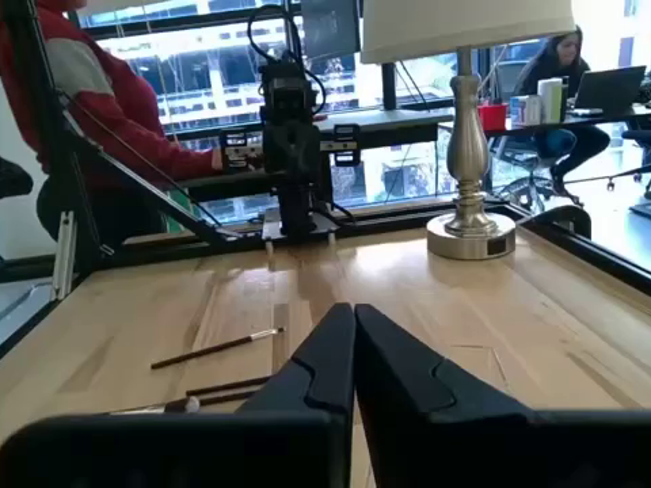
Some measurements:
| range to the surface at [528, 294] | 51 centimeters |
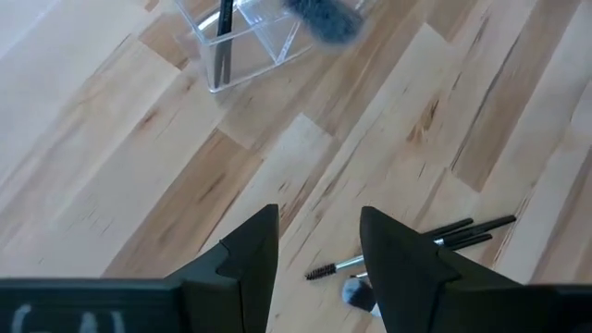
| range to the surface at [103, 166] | 20 centimeters |
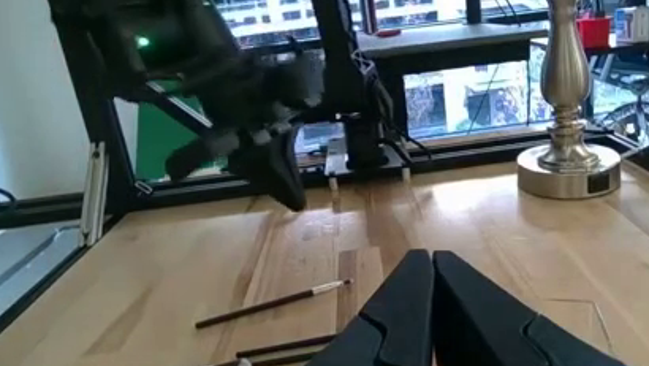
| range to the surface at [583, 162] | 59 centimeters |
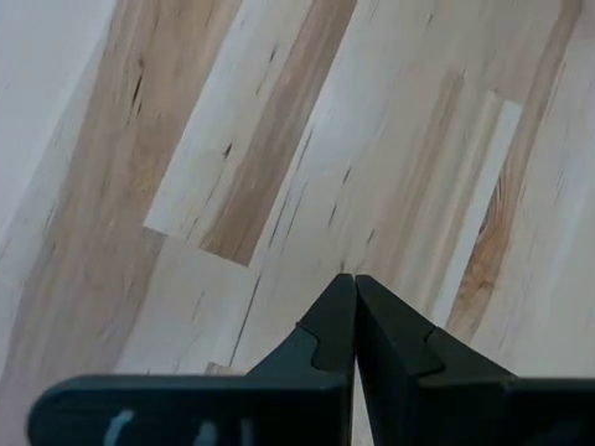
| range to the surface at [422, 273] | 17 centimeters |
